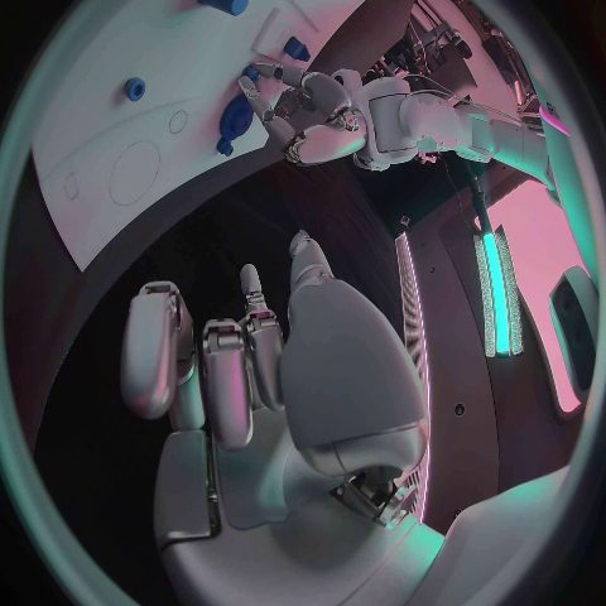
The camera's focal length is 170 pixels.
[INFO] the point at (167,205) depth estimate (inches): 8
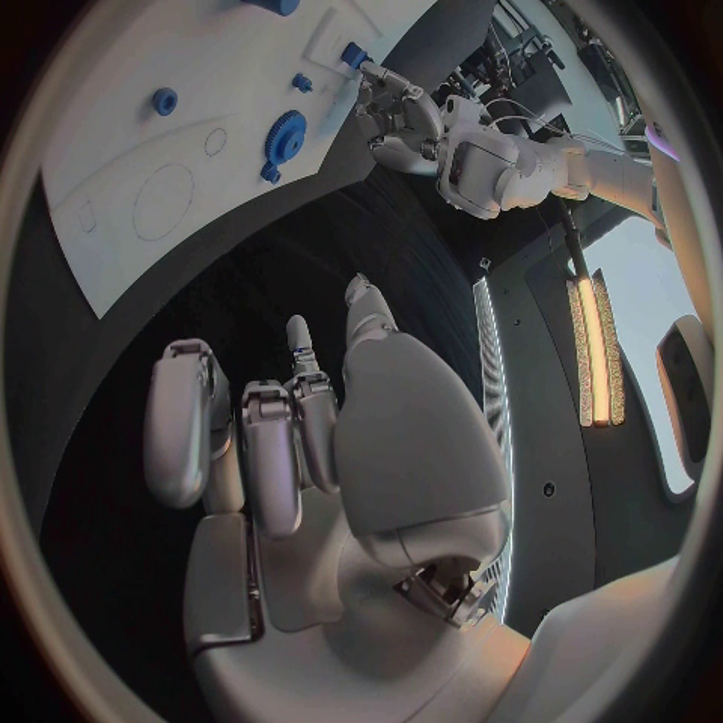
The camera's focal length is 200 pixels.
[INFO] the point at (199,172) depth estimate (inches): 5
